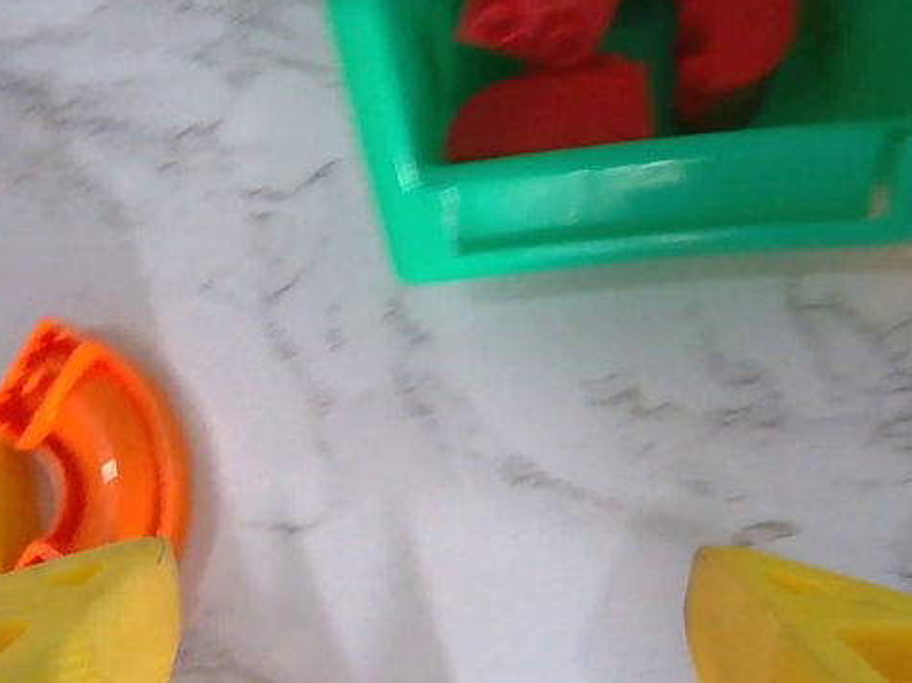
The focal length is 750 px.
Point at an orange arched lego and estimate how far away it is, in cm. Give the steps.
Position in the image: (75, 405)
Endpoints: (10, 445), (178, 431)
Apparent size = √((178 - 10)² + (445 - 431)²) = 169 px
True size ≈ 4.3 cm
Depth = focal length · true size / apparent size = 750 · 4.3 / 169 = 19.1 cm
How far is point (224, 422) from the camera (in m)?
0.21
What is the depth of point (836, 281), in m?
0.19
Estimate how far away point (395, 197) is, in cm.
16.0
